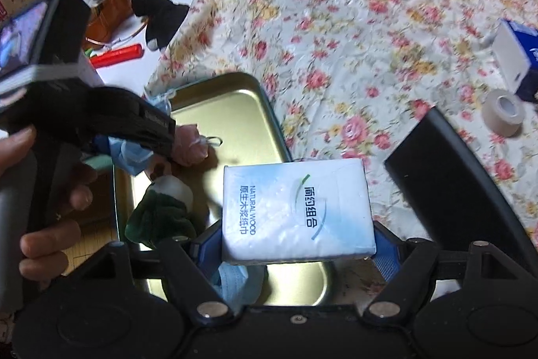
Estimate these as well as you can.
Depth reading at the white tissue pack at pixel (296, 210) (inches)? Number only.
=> 4.8
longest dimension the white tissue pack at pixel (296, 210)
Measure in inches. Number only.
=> 2.5
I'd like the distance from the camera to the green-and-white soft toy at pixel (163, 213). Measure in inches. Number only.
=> 9.7
